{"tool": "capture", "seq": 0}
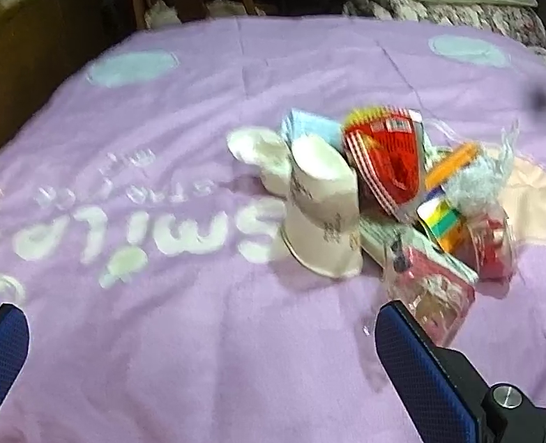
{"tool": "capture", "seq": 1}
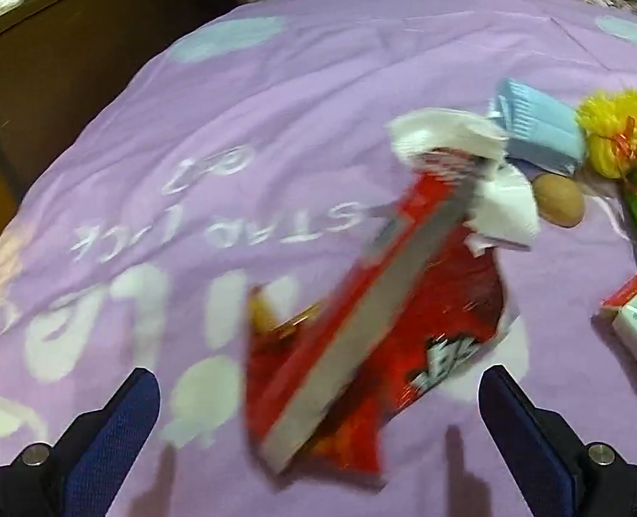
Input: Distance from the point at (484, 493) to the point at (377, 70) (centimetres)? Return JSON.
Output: {"answer_cm": 30.5}
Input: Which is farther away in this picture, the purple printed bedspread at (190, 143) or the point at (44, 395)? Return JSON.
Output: {"answer": "purple printed bedspread at (190, 143)"}
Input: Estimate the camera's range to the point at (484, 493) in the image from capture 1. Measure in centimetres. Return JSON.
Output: {"answer_cm": 11.0}
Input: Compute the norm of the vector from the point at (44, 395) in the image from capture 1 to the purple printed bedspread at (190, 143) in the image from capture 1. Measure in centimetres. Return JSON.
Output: {"answer_cm": 18.9}
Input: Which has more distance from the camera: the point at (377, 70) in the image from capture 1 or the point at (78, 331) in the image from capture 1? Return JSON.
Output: {"answer": "point at (377, 70) in the image from capture 1"}
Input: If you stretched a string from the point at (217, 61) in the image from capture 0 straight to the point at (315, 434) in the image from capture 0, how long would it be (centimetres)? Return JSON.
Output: {"answer_cm": 58.3}
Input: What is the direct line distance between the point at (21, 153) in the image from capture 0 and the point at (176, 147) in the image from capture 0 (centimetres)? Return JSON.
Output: {"answer_cm": 20.4}
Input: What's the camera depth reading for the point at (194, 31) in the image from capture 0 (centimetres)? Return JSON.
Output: {"answer_cm": 80.9}
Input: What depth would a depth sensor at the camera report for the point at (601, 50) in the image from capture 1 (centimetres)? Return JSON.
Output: {"answer_cm": 32.1}
